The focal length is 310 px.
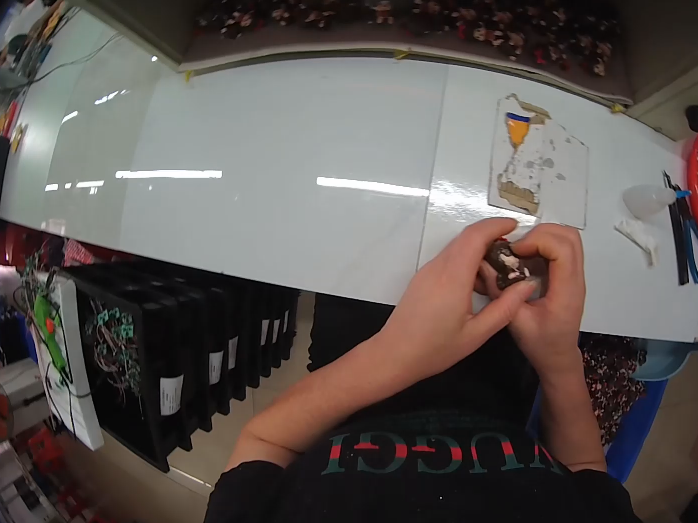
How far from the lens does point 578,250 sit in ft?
0.593

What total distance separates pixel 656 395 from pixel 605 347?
0.261m

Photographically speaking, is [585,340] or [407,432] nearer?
[407,432]

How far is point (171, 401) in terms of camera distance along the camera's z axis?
1.371 ft

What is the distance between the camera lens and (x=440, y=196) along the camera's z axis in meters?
0.263

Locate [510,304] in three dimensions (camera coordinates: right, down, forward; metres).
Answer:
(0.114, 0.030, 0.194)

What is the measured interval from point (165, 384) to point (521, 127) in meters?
0.592

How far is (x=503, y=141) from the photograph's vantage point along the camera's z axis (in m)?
0.245

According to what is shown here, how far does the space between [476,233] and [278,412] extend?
24.1cm

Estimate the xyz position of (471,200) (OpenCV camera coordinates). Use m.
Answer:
(0.109, -0.056, 0.257)

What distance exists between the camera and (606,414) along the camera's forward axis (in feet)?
1.720

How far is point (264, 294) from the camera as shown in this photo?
2.564ft

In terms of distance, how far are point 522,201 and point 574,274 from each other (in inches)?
3.66

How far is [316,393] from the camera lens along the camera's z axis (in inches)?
10.00

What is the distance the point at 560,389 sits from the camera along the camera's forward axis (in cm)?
20.7

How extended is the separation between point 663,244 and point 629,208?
2.83 inches

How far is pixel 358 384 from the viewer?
231 mm

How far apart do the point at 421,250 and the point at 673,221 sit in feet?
1.036

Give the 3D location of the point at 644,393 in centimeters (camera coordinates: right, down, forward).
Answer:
(79.9, 36.7, 48.6)
